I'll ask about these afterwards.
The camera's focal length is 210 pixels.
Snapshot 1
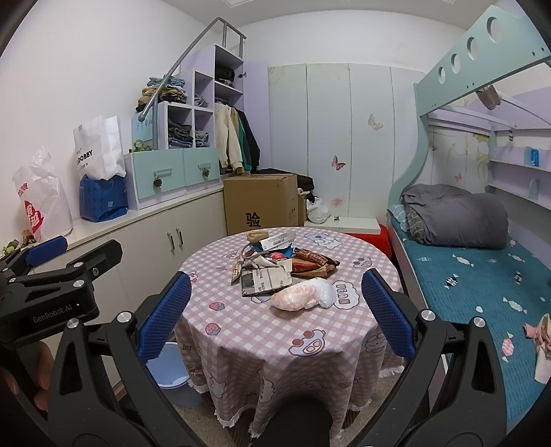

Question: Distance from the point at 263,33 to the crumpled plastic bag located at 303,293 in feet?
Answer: Straight line: 8.0 ft.

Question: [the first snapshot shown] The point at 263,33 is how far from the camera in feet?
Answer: Its depth is about 5.4 ft.

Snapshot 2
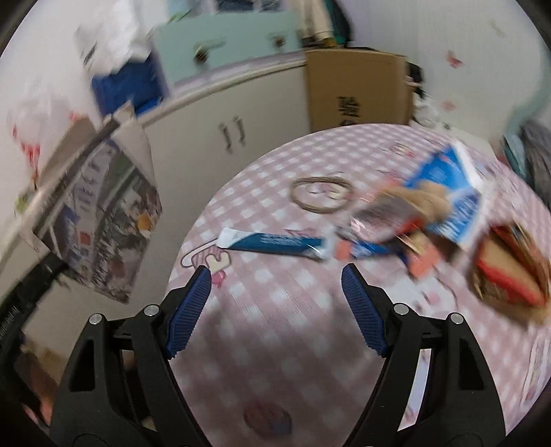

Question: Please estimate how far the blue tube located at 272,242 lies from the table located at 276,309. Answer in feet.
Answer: The distance is about 0.2 ft.

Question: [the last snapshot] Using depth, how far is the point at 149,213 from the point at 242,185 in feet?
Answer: I get 0.4 ft.

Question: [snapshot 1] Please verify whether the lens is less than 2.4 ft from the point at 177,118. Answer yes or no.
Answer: No.

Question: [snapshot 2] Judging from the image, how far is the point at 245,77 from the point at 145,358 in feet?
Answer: Around 2.8 ft, point to point.

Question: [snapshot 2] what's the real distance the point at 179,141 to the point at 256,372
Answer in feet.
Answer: About 2.1 ft apart.

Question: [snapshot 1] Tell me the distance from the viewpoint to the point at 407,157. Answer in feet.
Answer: It's roughly 5.3 ft from the lens.

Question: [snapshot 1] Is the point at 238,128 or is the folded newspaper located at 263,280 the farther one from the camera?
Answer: The point at 238,128, by depth.

